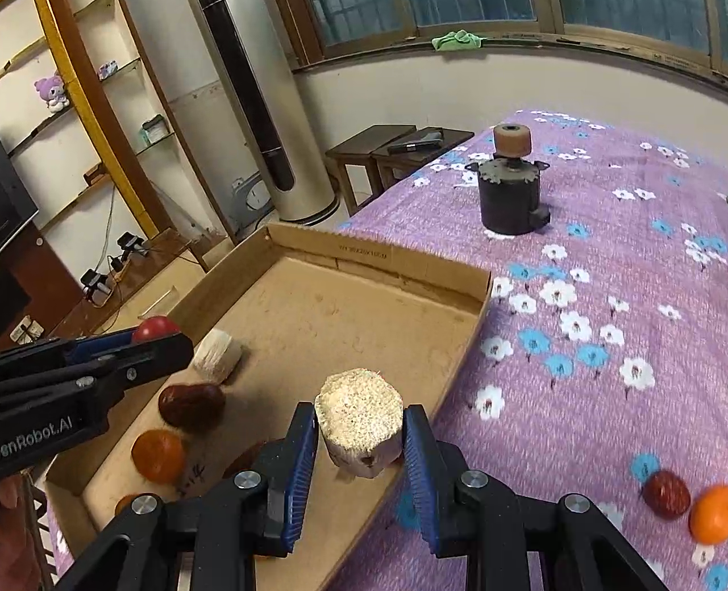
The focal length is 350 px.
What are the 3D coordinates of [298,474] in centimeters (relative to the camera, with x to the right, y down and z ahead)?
(-1.7, 4.5, 8.0)

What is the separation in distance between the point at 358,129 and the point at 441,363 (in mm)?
1776

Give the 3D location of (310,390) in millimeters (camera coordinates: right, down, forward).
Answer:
(-33, 59, 212)

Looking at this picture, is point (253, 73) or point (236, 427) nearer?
point (236, 427)

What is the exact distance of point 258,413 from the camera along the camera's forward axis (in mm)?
205

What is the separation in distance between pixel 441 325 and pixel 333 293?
0.09 m

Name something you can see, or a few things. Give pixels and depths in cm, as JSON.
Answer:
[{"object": "box", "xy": [362, 250], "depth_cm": 25.9}]

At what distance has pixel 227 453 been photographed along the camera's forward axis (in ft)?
0.61

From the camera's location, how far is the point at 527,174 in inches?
10.34

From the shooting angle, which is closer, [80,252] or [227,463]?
[227,463]

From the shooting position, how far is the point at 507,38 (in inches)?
36.09

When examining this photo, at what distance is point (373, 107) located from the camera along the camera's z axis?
5.116ft

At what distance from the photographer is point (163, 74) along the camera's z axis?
135.2cm

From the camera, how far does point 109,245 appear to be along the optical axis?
1535mm

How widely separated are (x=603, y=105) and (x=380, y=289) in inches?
46.19

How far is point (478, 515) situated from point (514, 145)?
0.28 meters

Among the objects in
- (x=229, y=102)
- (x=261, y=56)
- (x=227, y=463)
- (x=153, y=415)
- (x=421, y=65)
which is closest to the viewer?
(x=227, y=463)

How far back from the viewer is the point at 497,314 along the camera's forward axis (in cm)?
23.0
